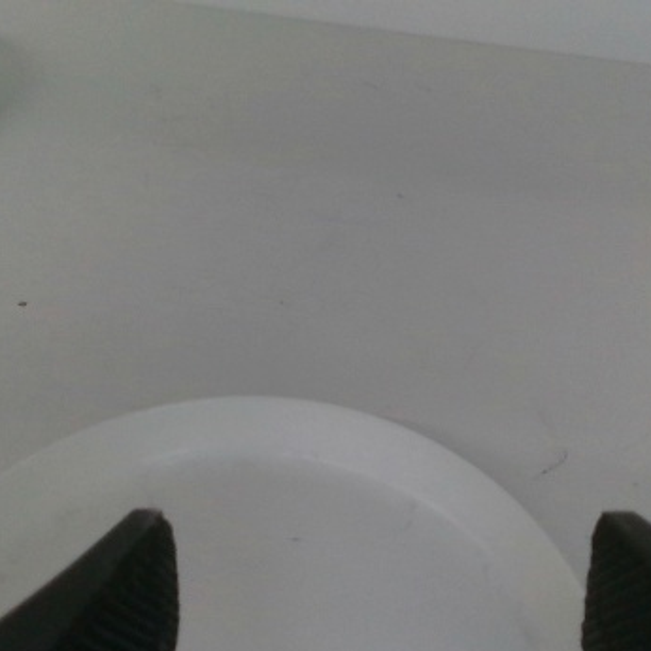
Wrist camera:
**Question:** hand lined up w/ the white bowl at <250, 529> to within 0.05 m?
**Answer:** No

**Question:** How far to go forward till I'm level with the white bowl at <250, 529>? Report lengths in metres.
**Answer:** In the pointing direction, the distance still to close between the jaws and the white bowl at <250, 529> is 0.117 m.

